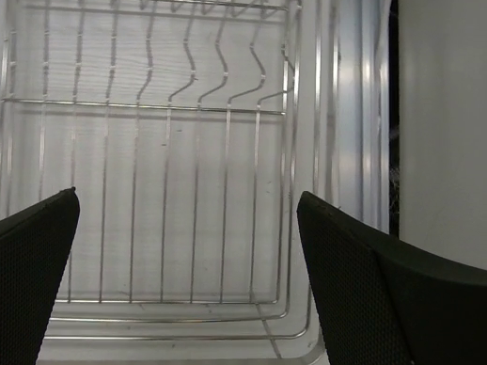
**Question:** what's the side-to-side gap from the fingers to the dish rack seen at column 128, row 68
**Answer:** 7.3 centimeters to the left

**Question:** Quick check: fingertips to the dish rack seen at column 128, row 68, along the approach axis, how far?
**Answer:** roughly 23.4 centimeters

